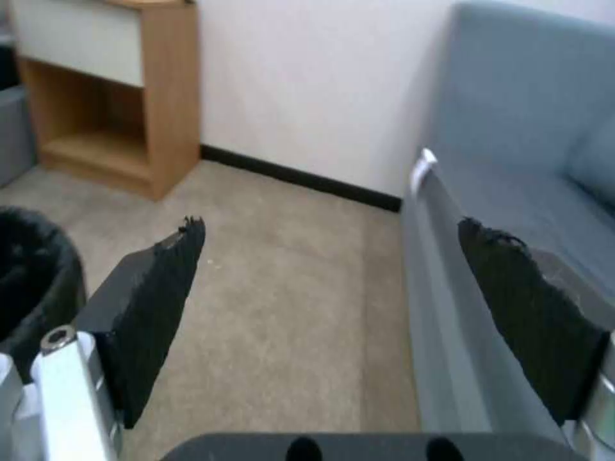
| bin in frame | True. |
